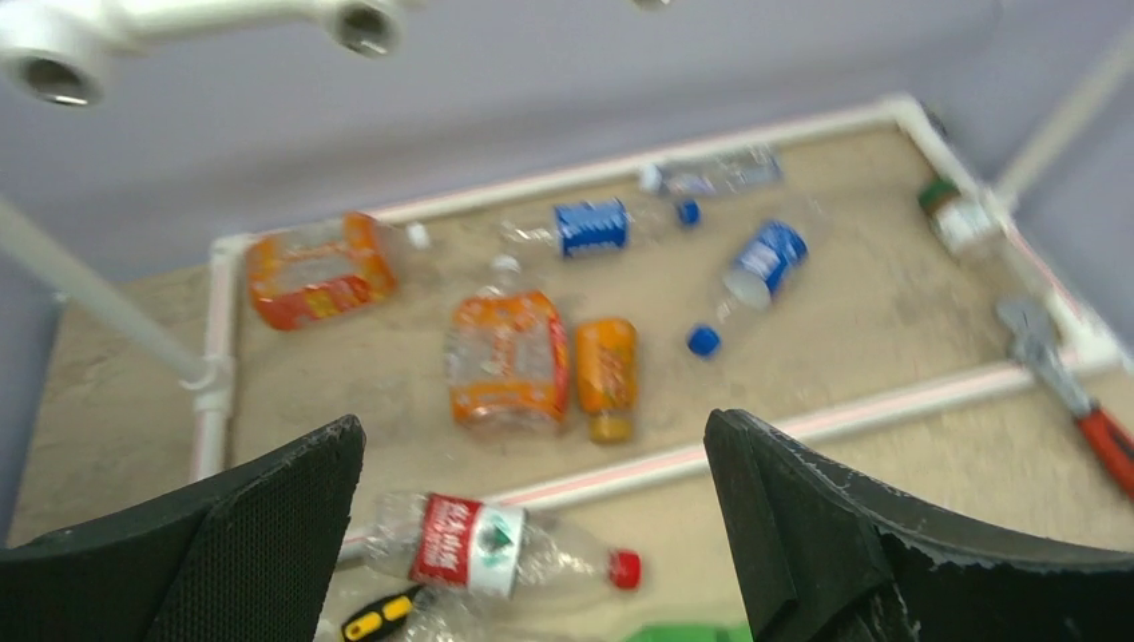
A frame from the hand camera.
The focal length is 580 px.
Operator: Counting pixel columns from the left edge, does the green cap at pixel (943, 187) sit in a lower-numbered column than the blue cap at pixel (702, 341)?
Robot: No.
Operator: In the camera image, which way should you not move to go from the green cap at pixel (943, 187) toward the blue cap at pixel (702, 341), left or right?
Robot: Right.
Operator: If your eyes travel down the frame, which of the green cap at pixel (943, 187) or the blue cap at pixel (702, 341) is the final one they meet?
Robot: The blue cap.
Operator: If the camera turned toward the blue-labelled bottle at pixel (773, 254) and badly overshot, from which edge of the view would the blue-labelled bottle at pixel (773, 254) leave, left or right?
Robot: Left.
